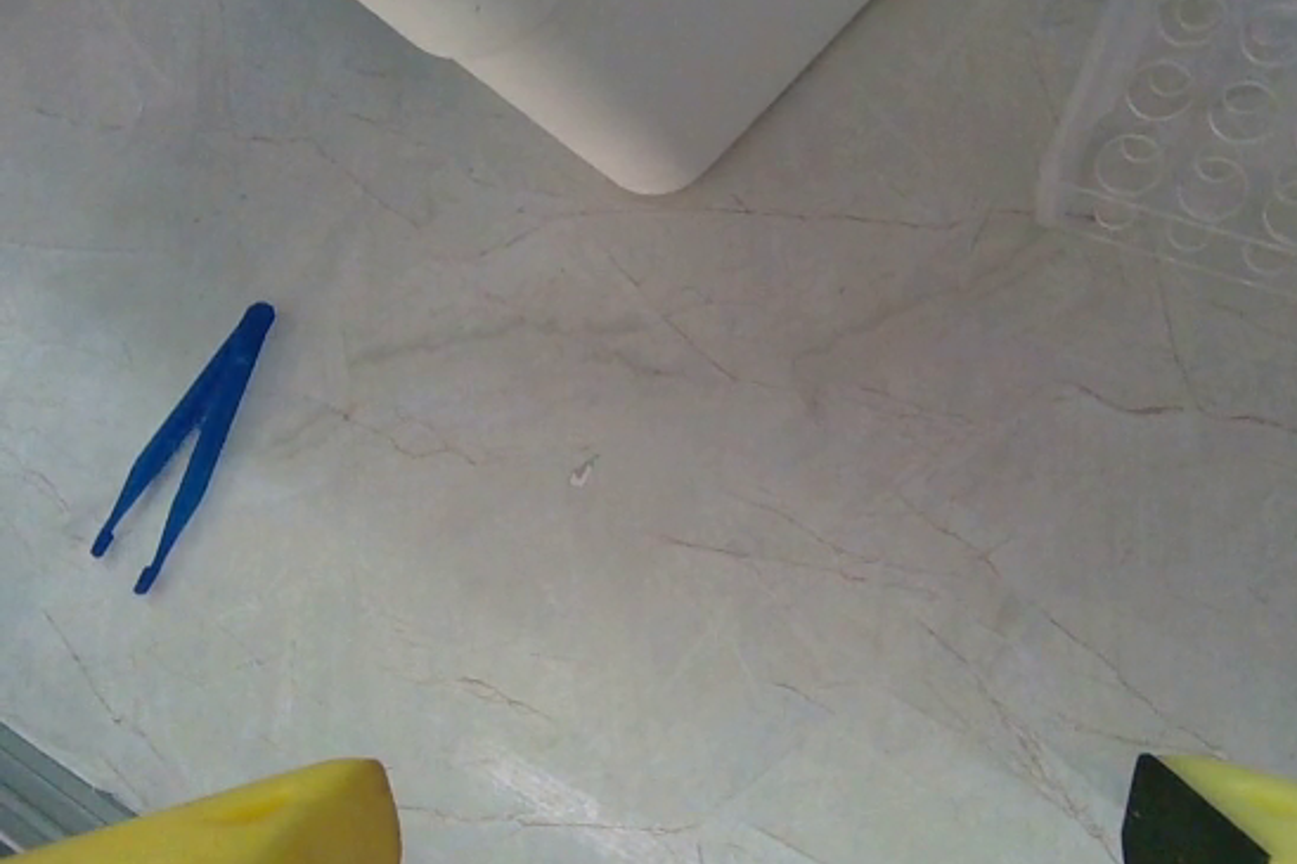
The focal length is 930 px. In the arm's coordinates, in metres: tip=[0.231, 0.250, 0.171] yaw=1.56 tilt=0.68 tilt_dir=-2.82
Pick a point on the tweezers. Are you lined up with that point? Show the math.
Tweezers: at (207, 410)
Spot straight below the gripper: (914, 694)
Offset right in the picture ≈ -0.237 m
Offset up in the picture ≈ 0.091 m
Picture right, in the arm's axes = (cos(yaw), sin(yaw)) = (cos(1.56), sin(1.56)) = (0.011, 1.000)
Picture up, in the arm's axes = (-sin(yaw), cos(yaw)) = (-1.000, 0.011)
Move = offset right × picture right + offset up × picture up = -0.237 × (0.011, 1.000) + 0.091 × (-1.000, 0.011) = (-0.094, -0.236) m
New position = tip + move = (0.231, 0.250) + (-0.094, -0.236) = (0.137, 0.014) m
Distance to move = √((-0.094)² + (-0.236)²) = 0.254 m
Lined up (within 0.02 m)? 0.254 ≥ 0.02, so no
